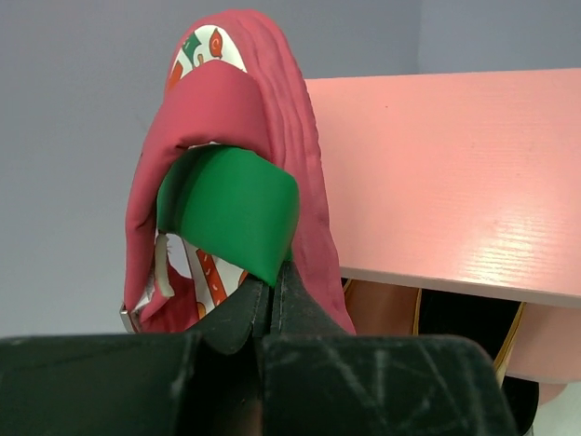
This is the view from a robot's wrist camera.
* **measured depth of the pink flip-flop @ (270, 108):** 13.7 cm.
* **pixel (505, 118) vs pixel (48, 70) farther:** Pixel (48, 70).
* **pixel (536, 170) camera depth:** 22.2 cm.
